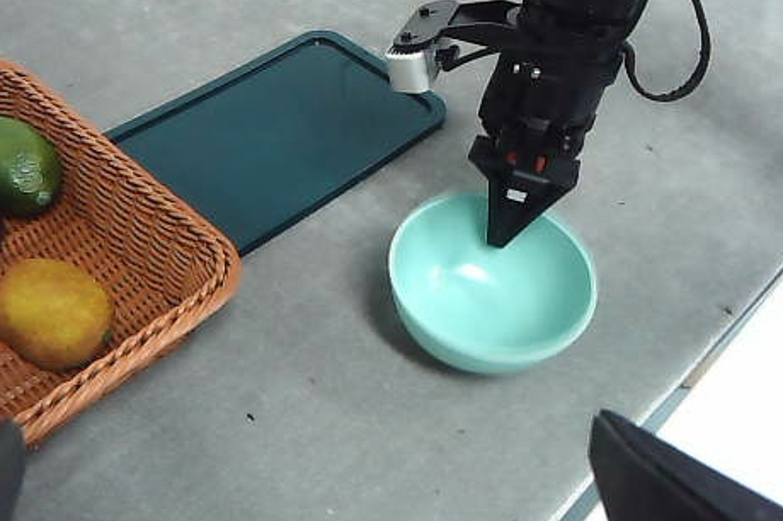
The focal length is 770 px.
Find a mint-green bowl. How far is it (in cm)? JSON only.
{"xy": [494, 303], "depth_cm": 49.9}
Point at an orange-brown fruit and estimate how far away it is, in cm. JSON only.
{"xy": [53, 312], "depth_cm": 42.6}
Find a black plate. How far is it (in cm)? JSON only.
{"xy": [264, 140], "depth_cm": 60.4}
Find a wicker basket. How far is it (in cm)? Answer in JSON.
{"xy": [154, 242], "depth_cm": 48.4}
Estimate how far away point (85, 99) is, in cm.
63.8
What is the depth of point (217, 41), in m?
0.698
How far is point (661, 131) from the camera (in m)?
0.629
